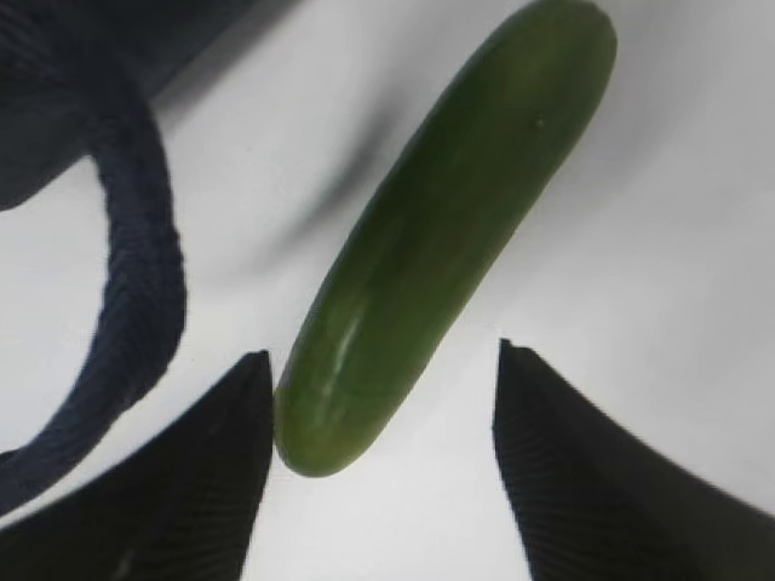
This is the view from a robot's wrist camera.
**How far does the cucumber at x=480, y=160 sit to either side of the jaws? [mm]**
28 mm right

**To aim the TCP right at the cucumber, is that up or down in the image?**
Up

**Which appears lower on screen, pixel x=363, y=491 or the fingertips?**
Pixel x=363, y=491

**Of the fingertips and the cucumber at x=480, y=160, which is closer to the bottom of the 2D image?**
The fingertips

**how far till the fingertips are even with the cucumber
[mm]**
65 mm

